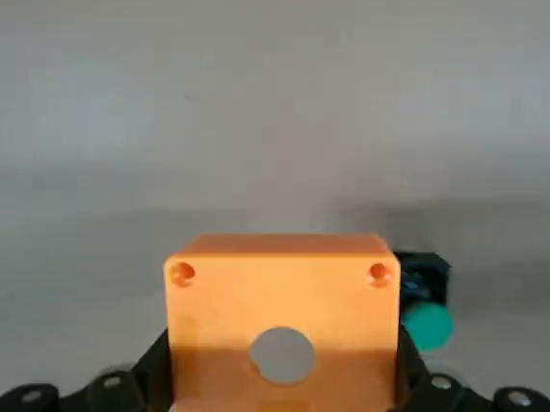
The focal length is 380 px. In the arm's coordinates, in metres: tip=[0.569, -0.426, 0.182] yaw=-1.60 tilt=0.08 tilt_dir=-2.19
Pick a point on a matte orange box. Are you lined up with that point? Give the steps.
Matte orange box: pixel (284, 307)
Going straight down, the gripper lands at: (290, 332)
Error right in the picture ≈ -0.001 m
Error up in the picture ≈ 0.025 m
Picture right, in the arm's axes = (cos(yaw), sin(yaw)) = (cos(-1.60), sin(-1.60)) = (-0.029, -1.000)
Picture up, in the arm's axes = (-sin(yaw), cos(yaw)) = (1.000, -0.029)
Move = error right · picture right + error up · picture up = -0.001 · (-0.029, -1.000) + 0.025 · (1.000, -0.029) = (0.025, 0.000) m
Target = tip + move = (0.569, -0.426) + (0.025, 0.000) = (0.594, -0.426) m
Distance to move = √(0.025² + 0.000²) = 0.025 m
Lined up (within 0.02 m)? 0.025 ≥ 0.02, so no
